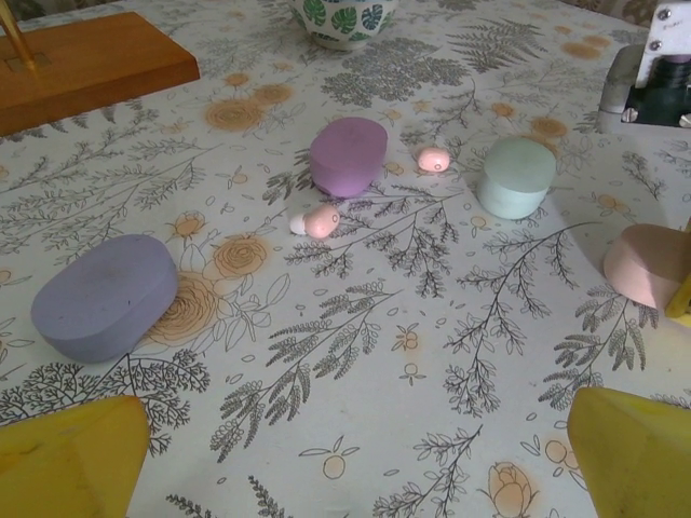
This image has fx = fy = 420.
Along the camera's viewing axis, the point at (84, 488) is 0.068 m out.
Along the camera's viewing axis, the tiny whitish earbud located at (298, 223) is 0.229 m out.
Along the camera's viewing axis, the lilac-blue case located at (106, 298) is 0.169 m out.
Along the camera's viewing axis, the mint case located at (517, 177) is 0.240 m out.
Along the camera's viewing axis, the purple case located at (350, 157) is 0.244 m out.
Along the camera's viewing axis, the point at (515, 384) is 0.183 m out.
